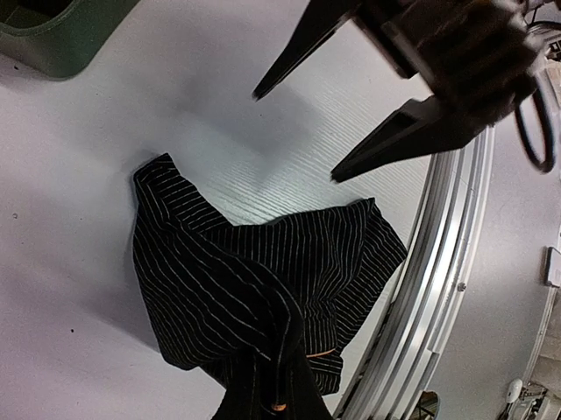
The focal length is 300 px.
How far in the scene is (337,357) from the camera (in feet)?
0.766

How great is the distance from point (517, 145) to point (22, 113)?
0.653 m

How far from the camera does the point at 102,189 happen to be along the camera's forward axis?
7.53 inches

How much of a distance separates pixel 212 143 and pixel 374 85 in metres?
0.182

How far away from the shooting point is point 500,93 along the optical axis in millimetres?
106

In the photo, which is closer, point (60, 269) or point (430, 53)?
point (430, 53)

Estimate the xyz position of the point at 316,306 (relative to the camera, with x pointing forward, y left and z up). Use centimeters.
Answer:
(22.1, -3.4, -7.9)

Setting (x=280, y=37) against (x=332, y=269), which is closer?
(x=332, y=269)

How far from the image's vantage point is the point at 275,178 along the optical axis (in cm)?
23.9

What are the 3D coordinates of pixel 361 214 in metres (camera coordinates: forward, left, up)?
(0.257, -0.079, -0.009)

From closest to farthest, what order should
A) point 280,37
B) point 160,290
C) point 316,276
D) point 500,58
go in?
point 500,58 < point 160,290 < point 316,276 < point 280,37

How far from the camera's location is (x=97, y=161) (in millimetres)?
191

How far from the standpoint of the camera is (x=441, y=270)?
29.3cm

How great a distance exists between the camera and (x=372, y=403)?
0.846 feet

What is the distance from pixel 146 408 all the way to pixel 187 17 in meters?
0.333

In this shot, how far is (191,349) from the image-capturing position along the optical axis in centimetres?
14.0

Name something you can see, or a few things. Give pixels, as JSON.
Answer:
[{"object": "underwear", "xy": [262, 280]}]

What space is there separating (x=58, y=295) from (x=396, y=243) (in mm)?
300
